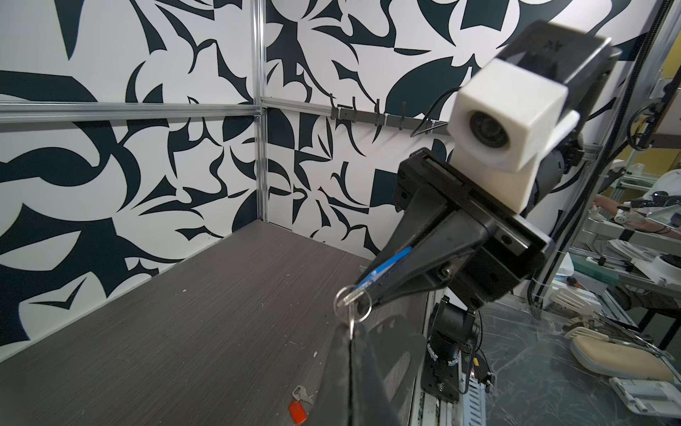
At what distance from the camera does the red-orange tag at (298, 410) appear? A rough figure will do.

I'd say 418 millimeters.

Work out how much farther the spot at pixel (317, 16) lies from the camera than the spot at pixel (178, 369) does. A rough figure will do.

By about 285 millimeters.

What distance separates the spot at pixel (622, 329) from the red-orange tag at (298, 410)? A rough figure will do.

About 834 millimeters, straight-line.

What's the camera depth reading for the spot at pixel (622, 329)? A rough figure will do.

The depth is 625 millimeters.

how far between the spot at pixel (619, 373) and the spot at pixel (381, 145)
A rough figure will do.

The distance is about 762 millimeters.

Let me check the distance from the spot at pixel (143, 321) to the spot at pixel (178, 369). A rough figure will do.

Estimated: 168 millimeters.

How far back from the lens is the spot at pixel (381, 145)? A rough figure will do.

Maybe 776 millimeters.

From the camera, how far is the spot at pixel (607, 118)? A rough figure will do.

Its depth is about 551 millimeters.

